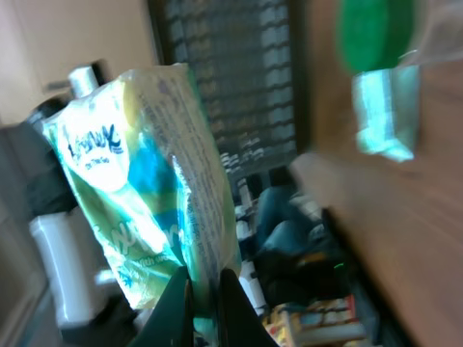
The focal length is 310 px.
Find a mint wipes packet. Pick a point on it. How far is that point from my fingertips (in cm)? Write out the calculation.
Where the fingertips would meet: pixel (208, 287), depth ≈ 9.5 cm
Mint wipes packet: pixel (129, 136), depth ≈ 7.3 cm
Ahead = object depth - fingertip depth = 7.3 - 9.5 = -2.2 cm
Right of the fingertips ≈ -1.8 cm
Down from the fingertips ≈ -4.3 cm
Distance = √(ahead² + right² + down²) = √((-2.2)² + (-1.8)² + (-4.3)²) = 5.2 cm
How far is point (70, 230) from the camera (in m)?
0.451
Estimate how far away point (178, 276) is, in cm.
8.5
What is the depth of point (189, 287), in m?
0.084
